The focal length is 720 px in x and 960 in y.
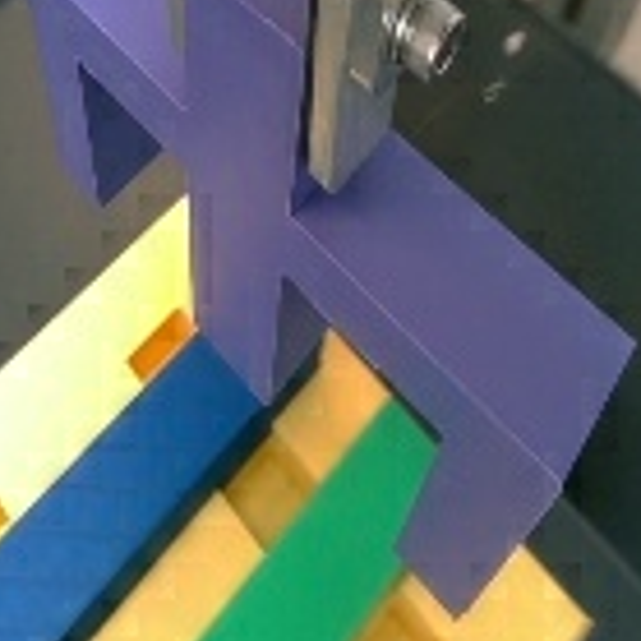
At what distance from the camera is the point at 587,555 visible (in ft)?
1.24

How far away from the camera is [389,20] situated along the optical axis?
4.45 inches

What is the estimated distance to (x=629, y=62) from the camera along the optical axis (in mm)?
366

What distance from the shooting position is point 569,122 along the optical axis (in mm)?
315

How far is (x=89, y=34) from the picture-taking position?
17.1cm

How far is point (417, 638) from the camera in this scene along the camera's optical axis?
30.6cm

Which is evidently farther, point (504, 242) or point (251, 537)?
point (251, 537)

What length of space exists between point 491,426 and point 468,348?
0.039 ft

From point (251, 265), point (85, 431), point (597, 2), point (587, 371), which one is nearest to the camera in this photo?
point (587, 371)

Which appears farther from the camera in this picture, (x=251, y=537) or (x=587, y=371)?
(x=251, y=537)

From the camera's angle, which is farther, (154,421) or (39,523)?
(154,421)

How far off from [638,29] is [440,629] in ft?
0.76

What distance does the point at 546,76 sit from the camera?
314 mm

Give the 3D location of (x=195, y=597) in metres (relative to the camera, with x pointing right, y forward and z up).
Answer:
(-0.050, 0.291, -0.082)

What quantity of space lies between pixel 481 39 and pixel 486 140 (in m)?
0.04

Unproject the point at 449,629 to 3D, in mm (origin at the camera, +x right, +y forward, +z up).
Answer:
(50, 301, -91)

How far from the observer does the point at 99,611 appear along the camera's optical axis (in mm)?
269

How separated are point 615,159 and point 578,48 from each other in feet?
0.12

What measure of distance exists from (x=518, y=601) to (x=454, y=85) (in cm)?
17.3

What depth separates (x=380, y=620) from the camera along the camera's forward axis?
310mm

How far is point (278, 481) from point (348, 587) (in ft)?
0.21

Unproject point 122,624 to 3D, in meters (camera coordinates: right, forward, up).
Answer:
(-0.078, 0.282, -0.089)

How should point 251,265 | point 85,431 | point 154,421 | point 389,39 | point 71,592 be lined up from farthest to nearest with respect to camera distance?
point 85,431
point 154,421
point 71,592
point 251,265
point 389,39
